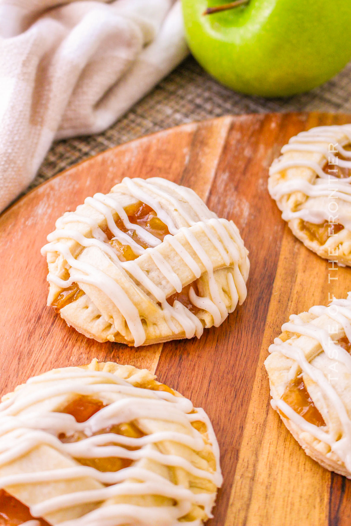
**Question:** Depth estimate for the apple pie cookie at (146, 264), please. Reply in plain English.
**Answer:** The depth at the apple pie cookie at (146, 264) is 10.1 inches.

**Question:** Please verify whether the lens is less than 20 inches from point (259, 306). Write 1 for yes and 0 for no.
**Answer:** 1

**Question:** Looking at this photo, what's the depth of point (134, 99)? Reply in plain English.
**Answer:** The estimated depth of point (134, 99) from the camera is 13.8 inches.

